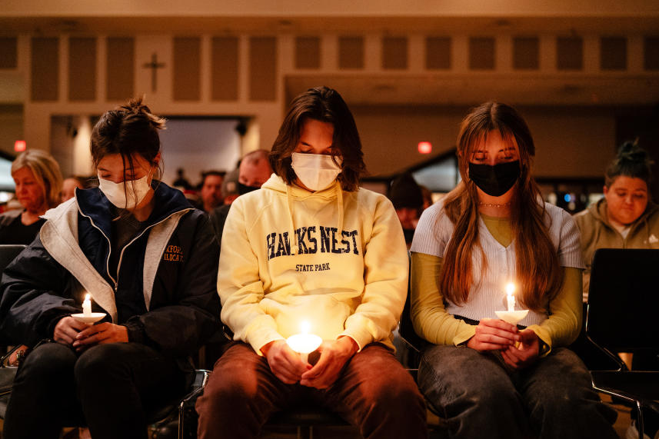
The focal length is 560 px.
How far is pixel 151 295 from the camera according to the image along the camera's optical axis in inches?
79.9

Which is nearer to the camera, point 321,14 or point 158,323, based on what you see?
point 158,323

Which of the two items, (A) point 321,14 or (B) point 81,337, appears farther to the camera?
(A) point 321,14

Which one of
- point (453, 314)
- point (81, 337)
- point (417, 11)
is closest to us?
point (81, 337)

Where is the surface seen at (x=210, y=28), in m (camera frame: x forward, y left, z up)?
(9.21, 1.95, 3.13)

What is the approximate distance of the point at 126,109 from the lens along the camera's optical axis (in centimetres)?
210

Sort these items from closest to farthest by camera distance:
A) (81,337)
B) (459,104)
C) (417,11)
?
(81,337) < (417,11) < (459,104)

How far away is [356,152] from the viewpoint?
2123 millimetres

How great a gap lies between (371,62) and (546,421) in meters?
8.33

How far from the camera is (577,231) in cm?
221

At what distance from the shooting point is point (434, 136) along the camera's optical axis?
39.1ft

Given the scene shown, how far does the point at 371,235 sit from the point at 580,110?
11.2 m

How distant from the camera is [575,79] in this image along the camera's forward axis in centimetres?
968

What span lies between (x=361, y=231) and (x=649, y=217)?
7.12 ft

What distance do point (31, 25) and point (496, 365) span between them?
31.9ft

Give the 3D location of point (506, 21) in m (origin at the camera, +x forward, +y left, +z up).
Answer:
(8.89, -2.76, 3.10)

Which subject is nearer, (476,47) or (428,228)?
(428,228)

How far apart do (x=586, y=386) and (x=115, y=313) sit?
5.21 ft

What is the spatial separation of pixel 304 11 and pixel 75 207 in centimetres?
726

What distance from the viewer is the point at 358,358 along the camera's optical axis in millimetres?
1808

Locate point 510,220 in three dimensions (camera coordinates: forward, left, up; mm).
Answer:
(2204, -706, -3)

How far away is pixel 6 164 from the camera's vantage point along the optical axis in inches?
375

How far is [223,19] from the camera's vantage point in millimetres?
8827
